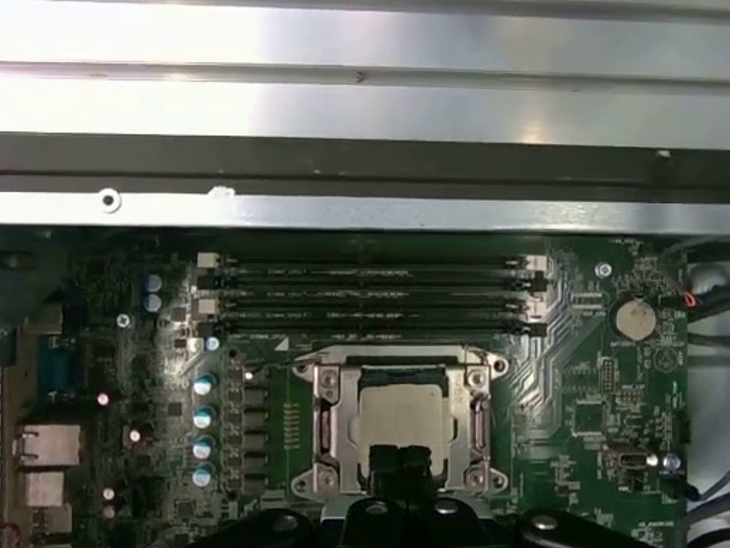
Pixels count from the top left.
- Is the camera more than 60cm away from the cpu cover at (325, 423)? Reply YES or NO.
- NO
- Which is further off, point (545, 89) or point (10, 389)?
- Point (545, 89)
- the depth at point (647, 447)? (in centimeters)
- 27.7cm
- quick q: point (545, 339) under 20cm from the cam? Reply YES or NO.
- NO
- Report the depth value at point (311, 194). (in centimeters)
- 11.5cm
